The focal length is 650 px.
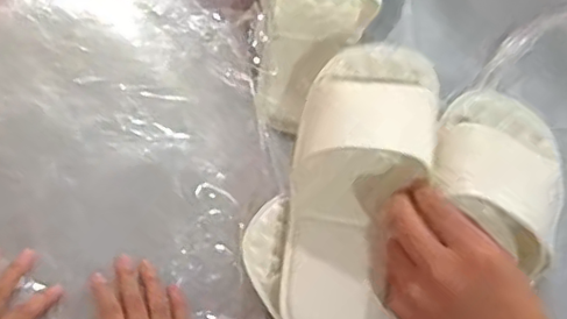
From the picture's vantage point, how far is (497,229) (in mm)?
538

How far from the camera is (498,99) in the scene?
1.831 feet

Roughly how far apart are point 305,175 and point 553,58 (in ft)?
0.992

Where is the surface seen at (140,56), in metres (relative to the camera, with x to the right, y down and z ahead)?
(-0.132, -0.095, 0.586)

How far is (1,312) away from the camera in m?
0.458

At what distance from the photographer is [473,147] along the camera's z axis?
20.47 inches

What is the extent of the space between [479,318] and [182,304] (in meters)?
0.219

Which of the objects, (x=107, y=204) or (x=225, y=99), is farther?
(x=225, y=99)

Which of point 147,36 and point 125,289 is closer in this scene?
point 125,289

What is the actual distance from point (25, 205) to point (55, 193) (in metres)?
0.027

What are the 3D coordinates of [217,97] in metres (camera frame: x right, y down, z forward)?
(-0.062, -0.057, 0.588)

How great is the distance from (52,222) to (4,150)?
76mm

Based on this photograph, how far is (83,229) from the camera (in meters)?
0.521

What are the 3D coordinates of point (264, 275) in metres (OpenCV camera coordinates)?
(-0.016, 0.093, 0.523)

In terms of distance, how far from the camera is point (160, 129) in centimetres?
56.5

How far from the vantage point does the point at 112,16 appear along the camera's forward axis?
59.4 cm

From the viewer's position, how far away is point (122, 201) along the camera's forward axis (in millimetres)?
538

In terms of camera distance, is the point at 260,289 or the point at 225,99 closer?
the point at 260,289

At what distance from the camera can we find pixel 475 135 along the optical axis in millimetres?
527

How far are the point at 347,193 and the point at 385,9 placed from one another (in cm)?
23.2

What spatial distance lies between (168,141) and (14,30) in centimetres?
17.3
